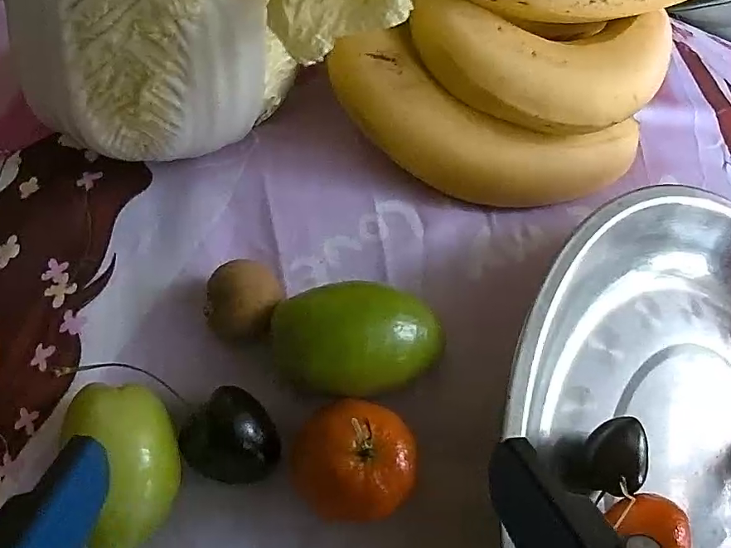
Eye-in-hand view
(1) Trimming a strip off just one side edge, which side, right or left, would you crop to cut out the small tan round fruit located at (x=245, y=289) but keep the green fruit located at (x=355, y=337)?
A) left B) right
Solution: A)
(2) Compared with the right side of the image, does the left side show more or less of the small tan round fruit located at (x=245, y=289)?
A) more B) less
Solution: A)
